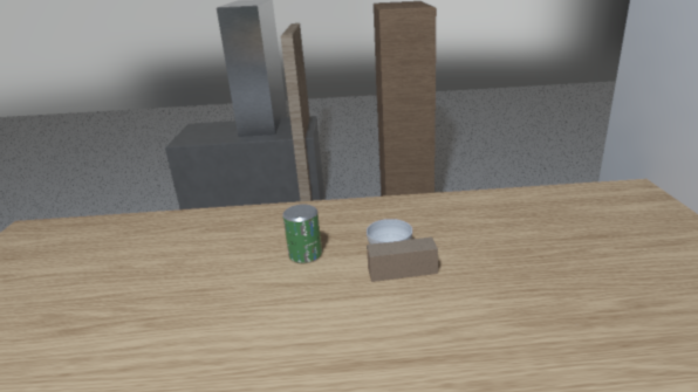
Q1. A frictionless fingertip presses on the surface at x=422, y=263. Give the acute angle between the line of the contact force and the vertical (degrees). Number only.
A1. 90

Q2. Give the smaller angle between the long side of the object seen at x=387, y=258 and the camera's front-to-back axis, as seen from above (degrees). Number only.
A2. 86

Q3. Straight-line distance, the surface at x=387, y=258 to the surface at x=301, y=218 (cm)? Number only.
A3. 19.5

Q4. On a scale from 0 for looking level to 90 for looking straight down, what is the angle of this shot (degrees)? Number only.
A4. 25

